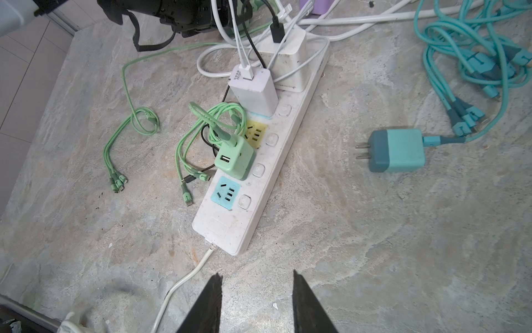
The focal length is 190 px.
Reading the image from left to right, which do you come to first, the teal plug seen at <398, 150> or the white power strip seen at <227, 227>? the white power strip
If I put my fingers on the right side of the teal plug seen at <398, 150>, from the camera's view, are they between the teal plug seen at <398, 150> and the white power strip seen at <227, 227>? no
